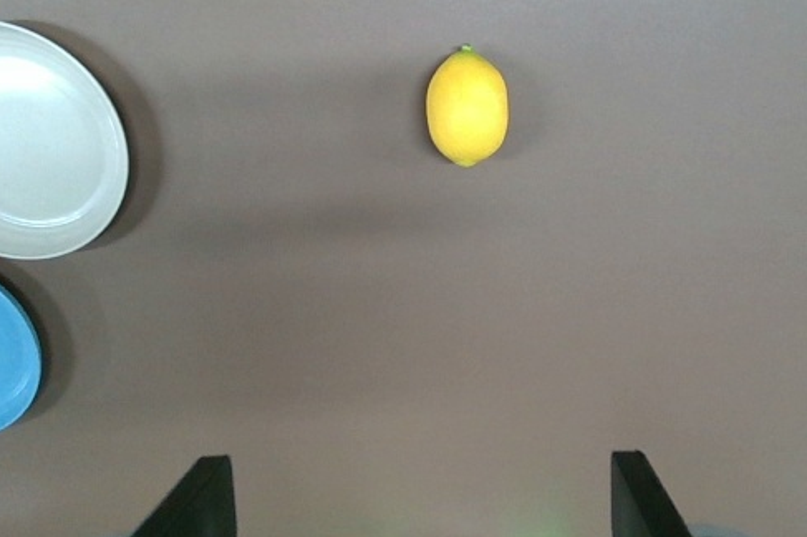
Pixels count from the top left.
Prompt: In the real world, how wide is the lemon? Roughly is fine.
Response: approximately 72 millimeters

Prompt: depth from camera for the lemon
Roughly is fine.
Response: approximately 479 millimeters

